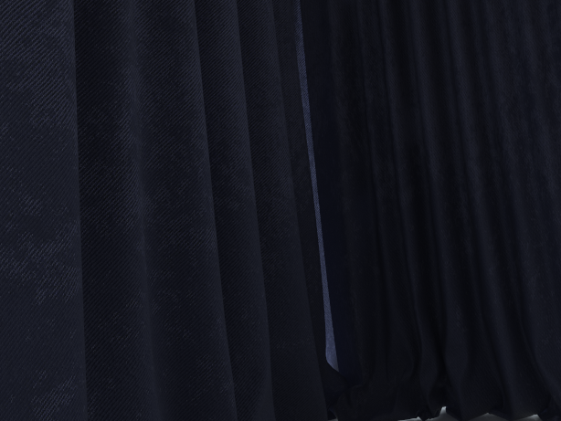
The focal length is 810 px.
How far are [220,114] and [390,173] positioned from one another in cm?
59

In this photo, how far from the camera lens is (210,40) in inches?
57.9

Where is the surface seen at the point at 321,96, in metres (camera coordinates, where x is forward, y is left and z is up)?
(1.97, -0.10, 0.28)

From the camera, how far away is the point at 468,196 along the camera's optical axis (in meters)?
1.88

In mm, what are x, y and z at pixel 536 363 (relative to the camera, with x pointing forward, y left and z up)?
(1822, -564, -335)

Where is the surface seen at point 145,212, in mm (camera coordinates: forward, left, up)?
(1328, 216, -1)

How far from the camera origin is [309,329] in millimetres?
1774

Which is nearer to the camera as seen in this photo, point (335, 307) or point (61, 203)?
point (61, 203)

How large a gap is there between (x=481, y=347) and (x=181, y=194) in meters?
0.92

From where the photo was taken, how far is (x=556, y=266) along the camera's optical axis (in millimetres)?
1803

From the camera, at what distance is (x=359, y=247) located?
1.97 m

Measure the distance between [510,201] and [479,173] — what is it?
10 centimetres

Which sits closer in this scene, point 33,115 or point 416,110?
point 33,115

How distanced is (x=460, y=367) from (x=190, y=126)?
90cm

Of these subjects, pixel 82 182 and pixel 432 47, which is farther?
pixel 432 47

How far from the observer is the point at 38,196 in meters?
1.03

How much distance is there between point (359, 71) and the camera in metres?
1.97

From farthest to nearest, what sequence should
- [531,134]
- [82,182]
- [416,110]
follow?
[416,110] > [531,134] > [82,182]

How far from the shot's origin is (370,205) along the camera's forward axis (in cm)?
200

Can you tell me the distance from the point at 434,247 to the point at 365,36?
53 cm

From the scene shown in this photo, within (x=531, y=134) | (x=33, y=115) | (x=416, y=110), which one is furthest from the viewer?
(x=416, y=110)

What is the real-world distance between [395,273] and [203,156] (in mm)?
751

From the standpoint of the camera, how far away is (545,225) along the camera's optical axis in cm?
181
